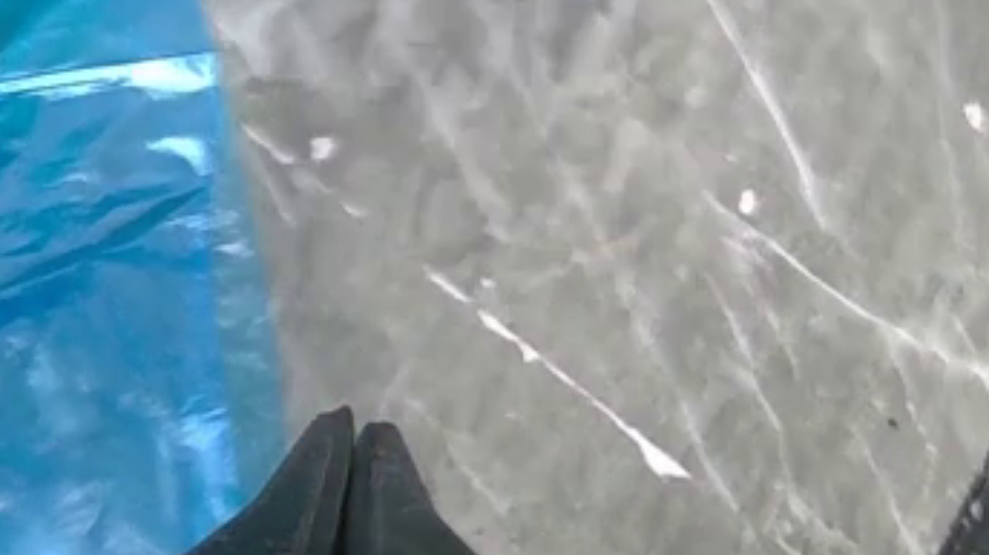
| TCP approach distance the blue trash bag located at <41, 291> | 9.7 centimeters |
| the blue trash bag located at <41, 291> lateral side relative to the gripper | left |
